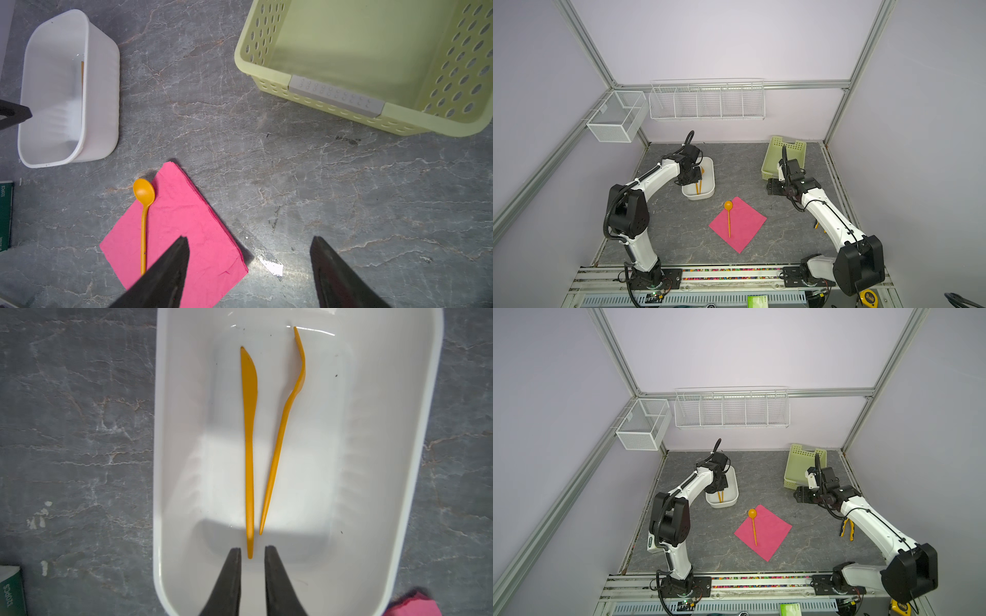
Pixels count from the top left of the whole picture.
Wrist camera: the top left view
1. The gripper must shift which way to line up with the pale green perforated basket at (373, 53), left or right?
Right.
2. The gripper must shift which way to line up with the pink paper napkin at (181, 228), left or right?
Left.
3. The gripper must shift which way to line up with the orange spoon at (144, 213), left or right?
Left.
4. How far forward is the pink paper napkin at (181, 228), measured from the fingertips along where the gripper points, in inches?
5.0 in.
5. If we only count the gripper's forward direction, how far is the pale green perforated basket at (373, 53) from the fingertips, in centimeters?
18.1 cm.
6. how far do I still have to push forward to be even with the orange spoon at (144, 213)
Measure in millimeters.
146 mm.
